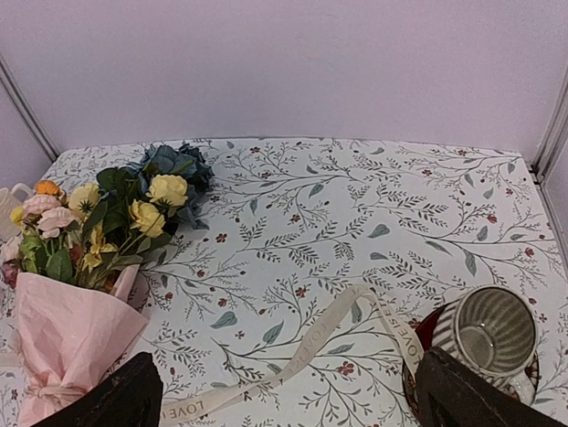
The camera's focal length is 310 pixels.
| measured depth of the spot at pixel column 304, row 394 | 0.281m |
| sensor-to-spot at pixel column 436, row 29 distance | 0.346m |
| the spot at pixel column 440, row 391 vs the spot at pixel column 167, row 347 nearer | the spot at pixel column 440, row 391 |
| the spot at pixel column 35, row 362 z-depth | 0.250m |
| true distance the spot at pixel column 167, row 347 to the spot at pixel column 87, row 358 | 0.100m |
| measured depth of the spot at pixel column 114, row 272 | 0.386m |
| the spot at pixel column 87, row 358 depth estimate | 0.269m |
